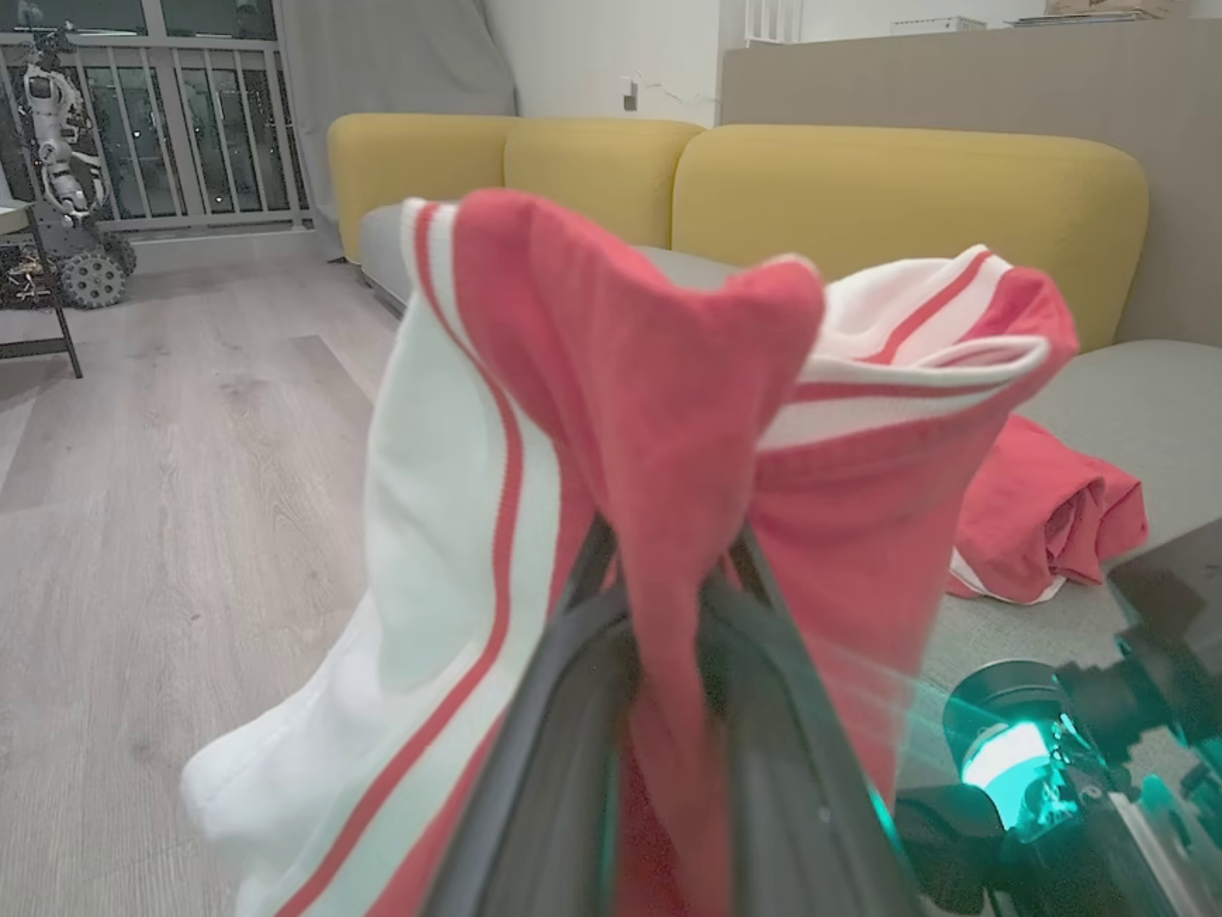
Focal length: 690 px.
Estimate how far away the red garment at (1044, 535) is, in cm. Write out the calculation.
Real span: about 12.1 cm
Edges: (1009, 601), (1088, 455)
Apparent span = sqrt((1088 - 1009)^2 + (601 - 455)^2) = 166 px
Distance from the camera = focal length * real span / apparent span = 690 * 12.1 / 166 = 50.3 cm
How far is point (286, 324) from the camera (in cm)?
231.8
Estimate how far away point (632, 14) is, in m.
2.48
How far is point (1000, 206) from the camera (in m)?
1.21
